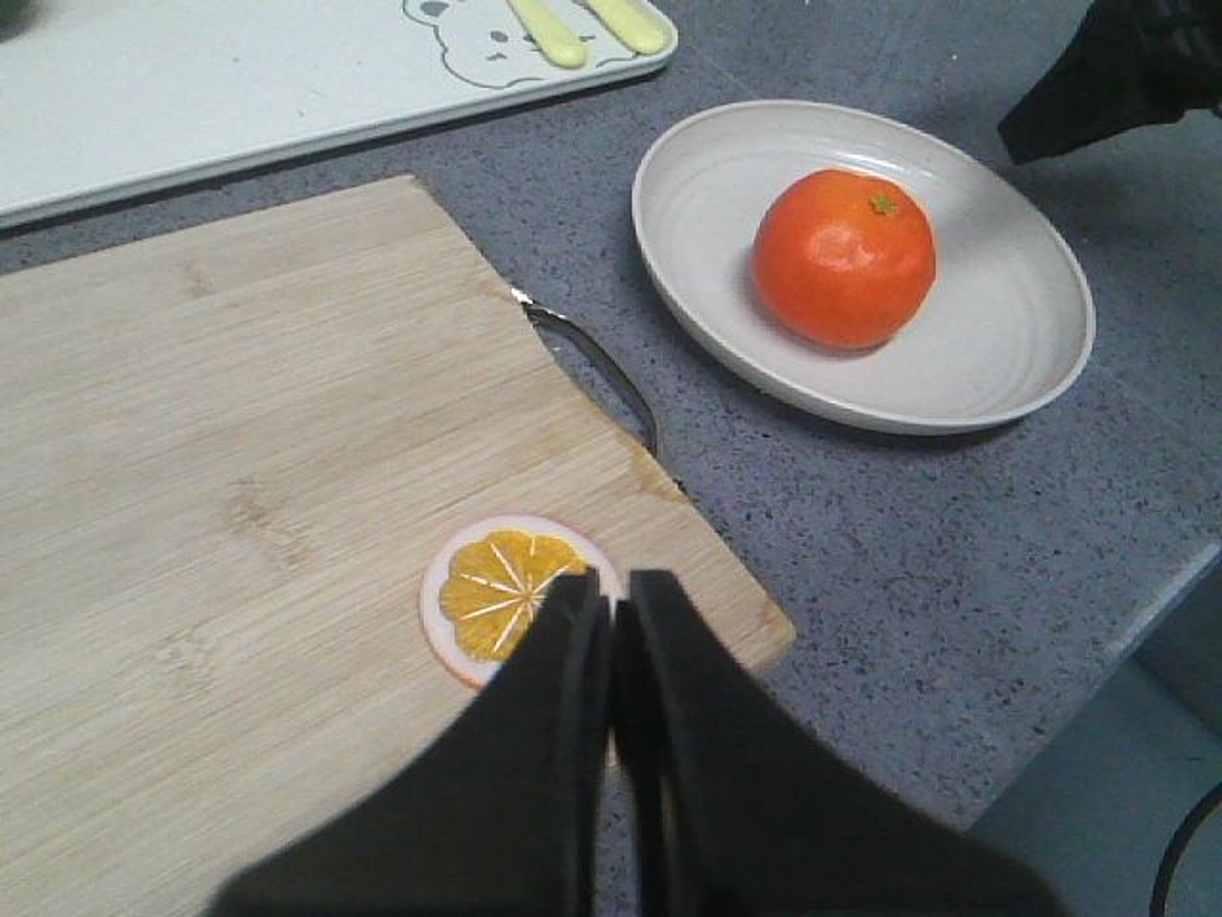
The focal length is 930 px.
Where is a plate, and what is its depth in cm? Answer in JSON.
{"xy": [999, 339], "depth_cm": 40.9}
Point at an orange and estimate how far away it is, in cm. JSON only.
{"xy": [842, 253], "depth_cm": 34.9}
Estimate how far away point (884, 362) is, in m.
0.39
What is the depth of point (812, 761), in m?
0.08
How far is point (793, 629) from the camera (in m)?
0.28
